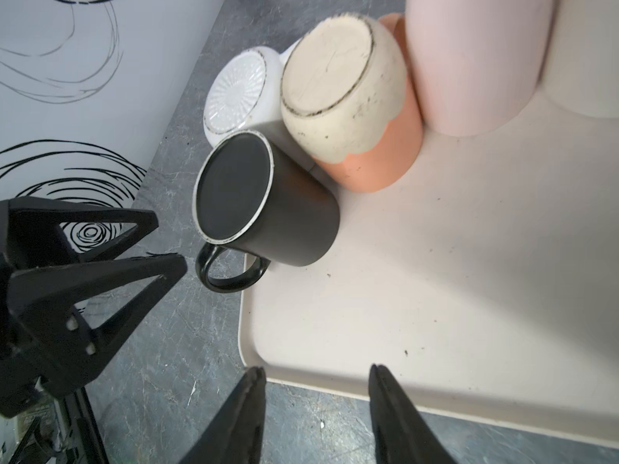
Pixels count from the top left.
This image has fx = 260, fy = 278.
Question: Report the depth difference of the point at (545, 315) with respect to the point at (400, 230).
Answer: about -5.8 centimeters

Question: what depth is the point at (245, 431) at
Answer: about 7.0 centimeters

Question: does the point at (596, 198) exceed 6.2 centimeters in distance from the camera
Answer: yes

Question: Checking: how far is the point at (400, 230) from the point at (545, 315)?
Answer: about 10.0 centimeters

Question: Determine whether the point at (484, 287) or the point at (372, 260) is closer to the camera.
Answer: the point at (484, 287)

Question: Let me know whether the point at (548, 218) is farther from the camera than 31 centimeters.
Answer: no

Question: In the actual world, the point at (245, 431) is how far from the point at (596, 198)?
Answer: about 21.5 centimeters

